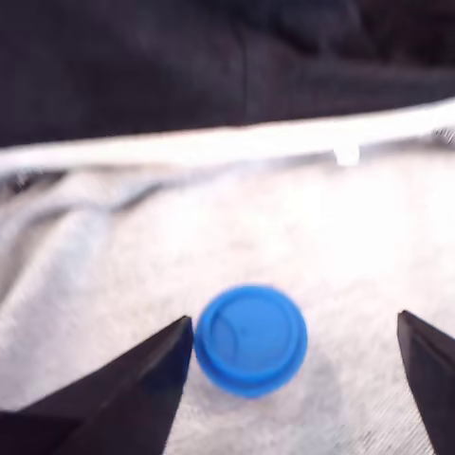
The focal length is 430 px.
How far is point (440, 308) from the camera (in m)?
0.190
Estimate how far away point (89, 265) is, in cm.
19.2
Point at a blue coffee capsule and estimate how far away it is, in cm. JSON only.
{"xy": [250, 338], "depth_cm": 13.9}
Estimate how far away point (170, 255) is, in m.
0.199
